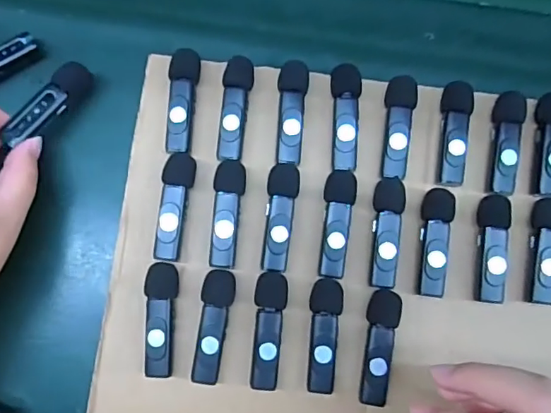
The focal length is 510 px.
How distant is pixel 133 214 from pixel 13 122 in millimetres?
87

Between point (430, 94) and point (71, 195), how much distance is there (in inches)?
9.44

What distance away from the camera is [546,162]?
1.069 feet

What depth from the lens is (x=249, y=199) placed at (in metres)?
0.323

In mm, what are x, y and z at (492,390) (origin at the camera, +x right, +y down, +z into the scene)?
(94, 80, 230)

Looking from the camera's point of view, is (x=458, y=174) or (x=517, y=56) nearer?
(x=458, y=174)

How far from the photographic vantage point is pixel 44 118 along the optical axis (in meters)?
0.298

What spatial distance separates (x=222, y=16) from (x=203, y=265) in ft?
0.541

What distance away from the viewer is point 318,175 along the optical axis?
323 mm

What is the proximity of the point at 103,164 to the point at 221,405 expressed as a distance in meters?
0.164

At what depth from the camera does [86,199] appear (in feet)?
1.049

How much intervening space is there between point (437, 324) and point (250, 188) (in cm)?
14.3

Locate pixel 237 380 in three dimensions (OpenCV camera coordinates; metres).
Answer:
(-0.023, 0.103, 0.304)

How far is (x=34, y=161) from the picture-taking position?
28.9cm

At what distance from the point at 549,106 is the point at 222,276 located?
0.232 meters

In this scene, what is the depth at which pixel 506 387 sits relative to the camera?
227 mm

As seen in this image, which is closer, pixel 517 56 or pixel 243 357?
pixel 243 357

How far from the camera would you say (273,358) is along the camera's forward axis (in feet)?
0.968

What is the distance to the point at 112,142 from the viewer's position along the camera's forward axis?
12.72 inches

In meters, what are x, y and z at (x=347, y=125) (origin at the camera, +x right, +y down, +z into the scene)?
(0.044, -0.050, 0.317)

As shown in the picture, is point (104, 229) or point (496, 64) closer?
point (104, 229)
